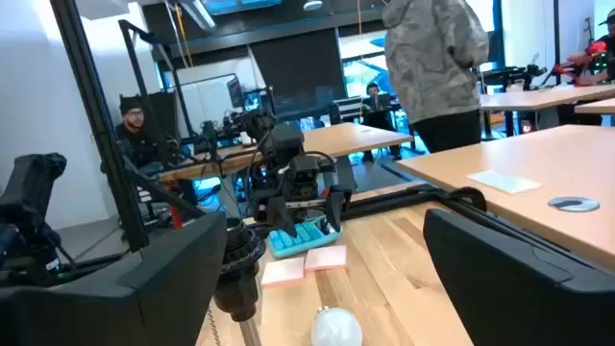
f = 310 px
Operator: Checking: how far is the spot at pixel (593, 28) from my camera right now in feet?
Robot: 11.7 ft
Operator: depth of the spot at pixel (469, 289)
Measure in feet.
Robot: 0.3 ft
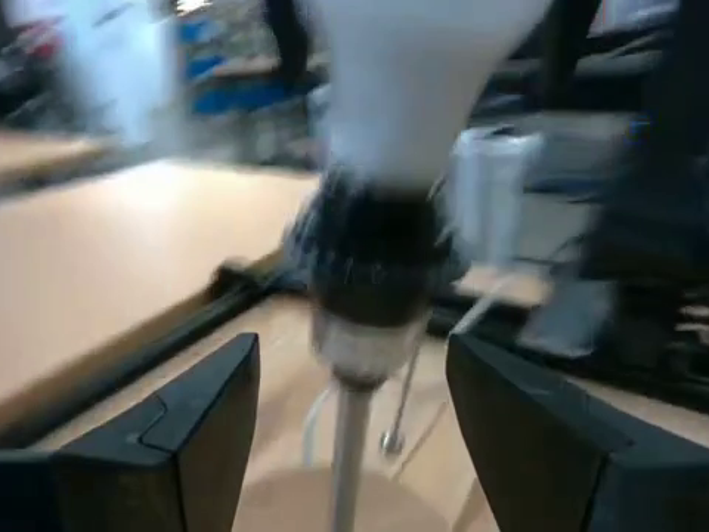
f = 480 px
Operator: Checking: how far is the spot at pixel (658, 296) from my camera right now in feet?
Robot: 1.2 ft
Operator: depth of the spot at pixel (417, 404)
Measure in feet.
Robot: 1.4 ft
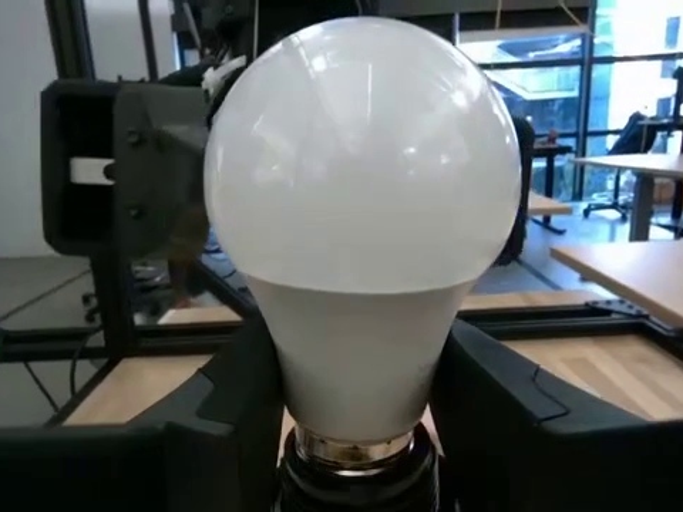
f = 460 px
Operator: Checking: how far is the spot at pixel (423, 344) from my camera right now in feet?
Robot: 0.3 ft
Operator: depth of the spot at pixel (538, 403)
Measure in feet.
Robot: 0.2 ft
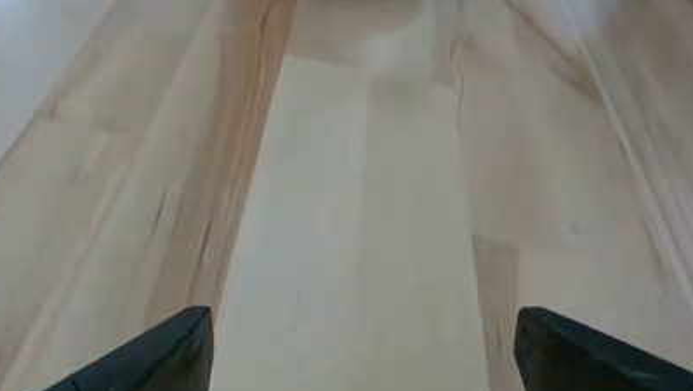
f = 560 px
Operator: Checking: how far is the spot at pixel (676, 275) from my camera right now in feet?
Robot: 0.8 ft
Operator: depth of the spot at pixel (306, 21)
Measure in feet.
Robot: 1.1 ft
